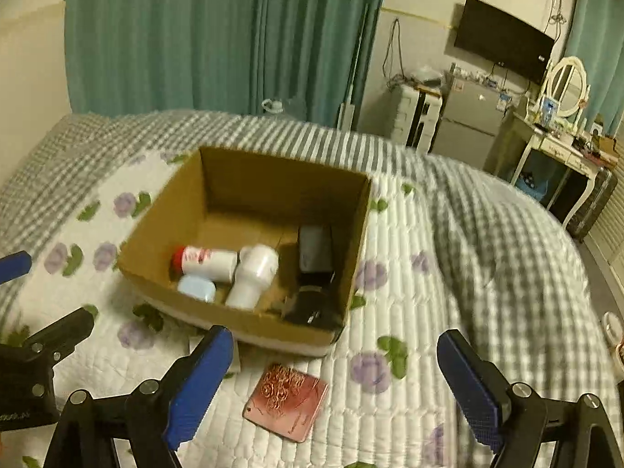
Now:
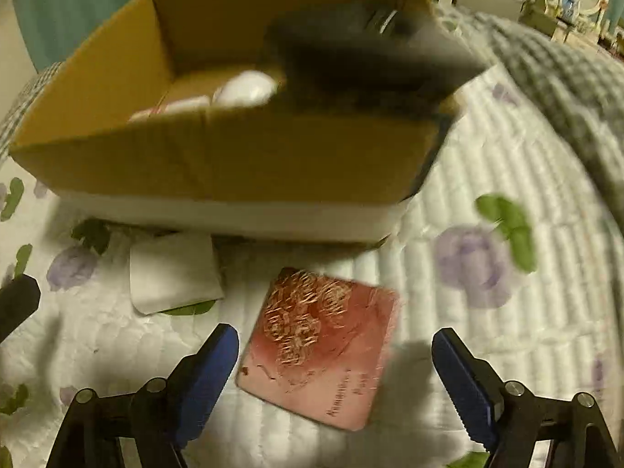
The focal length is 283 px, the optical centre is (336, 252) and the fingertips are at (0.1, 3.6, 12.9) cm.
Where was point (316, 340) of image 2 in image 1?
[286, 399]
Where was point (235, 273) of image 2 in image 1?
[247, 361]
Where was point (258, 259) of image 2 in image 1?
[260, 355]
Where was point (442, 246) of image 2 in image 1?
[354, 361]
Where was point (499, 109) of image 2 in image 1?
[412, 276]
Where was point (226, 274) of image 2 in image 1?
[242, 360]
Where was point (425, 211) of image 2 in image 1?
[349, 342]
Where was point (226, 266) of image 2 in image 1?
[242, 356]
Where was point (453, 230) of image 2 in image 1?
[361, 354]
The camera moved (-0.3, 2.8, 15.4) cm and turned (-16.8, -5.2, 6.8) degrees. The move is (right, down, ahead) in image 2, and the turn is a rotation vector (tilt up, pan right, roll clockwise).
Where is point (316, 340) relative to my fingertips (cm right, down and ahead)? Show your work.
Match in image 1: (286, 399)
Lens distortion: too large to triangulate
Depth ≈ 12.6 cm
Right of the camera ≈ -0.9 cm
Down from the camera ≈ 4.1 cm
Offset = (right, down, depth) - fingertips = (-0.9, 4.1, 12.6) - (0.1, 3.6, 12.9) = (-1.0, 0.5, -0.3) cm
Between the fingers? yes
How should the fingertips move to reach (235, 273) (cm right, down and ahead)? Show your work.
Match in image 1: (247, 361)
Lens distortion: too large to triangulate
Depth ≈ 15.2 cm
Right of the camera ≈ -5.7 cm
Down from the camera ≈ 1.2 cm
Offset = (right, down, depth) - fingertips = (-5.7, 1.2, 15.2) - (0.1, 3.6, 12.9) = (-5.8, -2.4, 2.3) cm
Between the fingers? no
